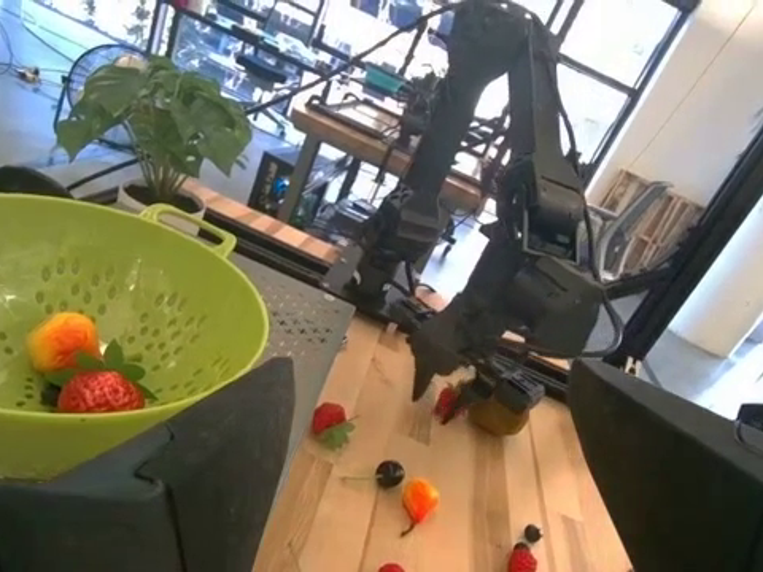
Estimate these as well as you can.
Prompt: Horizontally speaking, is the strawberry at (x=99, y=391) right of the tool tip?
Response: No

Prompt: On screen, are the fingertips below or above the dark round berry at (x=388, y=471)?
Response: Above

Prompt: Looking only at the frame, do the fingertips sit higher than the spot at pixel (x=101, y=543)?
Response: Yes

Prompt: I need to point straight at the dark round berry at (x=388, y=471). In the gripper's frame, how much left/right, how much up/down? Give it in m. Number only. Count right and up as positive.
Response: (-0.016, -0.253)

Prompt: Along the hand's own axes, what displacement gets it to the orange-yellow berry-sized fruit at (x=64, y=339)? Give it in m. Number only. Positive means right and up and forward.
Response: (-0.157, -0.042, 0.109)

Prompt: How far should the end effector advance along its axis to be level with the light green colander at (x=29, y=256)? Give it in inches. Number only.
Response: 5.4

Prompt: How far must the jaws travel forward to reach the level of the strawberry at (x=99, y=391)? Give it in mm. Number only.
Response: 73

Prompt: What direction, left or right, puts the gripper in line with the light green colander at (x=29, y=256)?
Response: left

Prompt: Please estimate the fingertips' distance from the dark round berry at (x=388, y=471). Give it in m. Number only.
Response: 0.379

